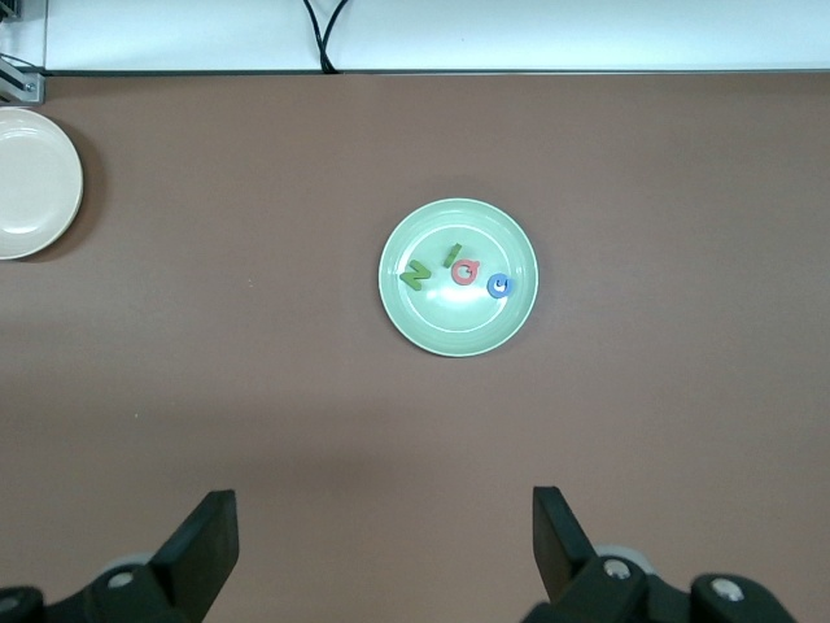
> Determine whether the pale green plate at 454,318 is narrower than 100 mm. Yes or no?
No
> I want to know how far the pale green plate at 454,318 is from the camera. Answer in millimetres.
Approximately 640 mm
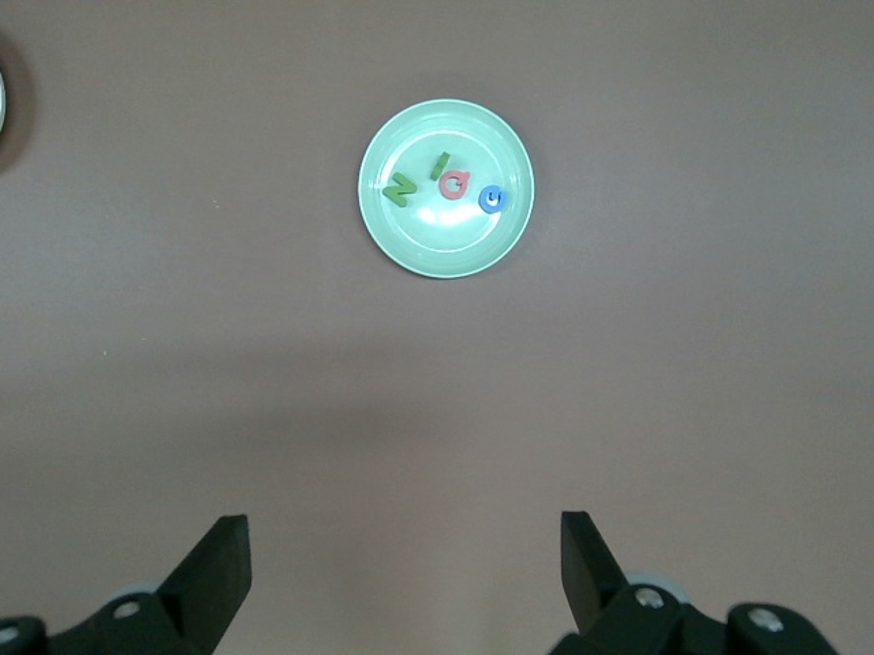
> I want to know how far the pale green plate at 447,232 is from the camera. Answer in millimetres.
Approximately 617 mm
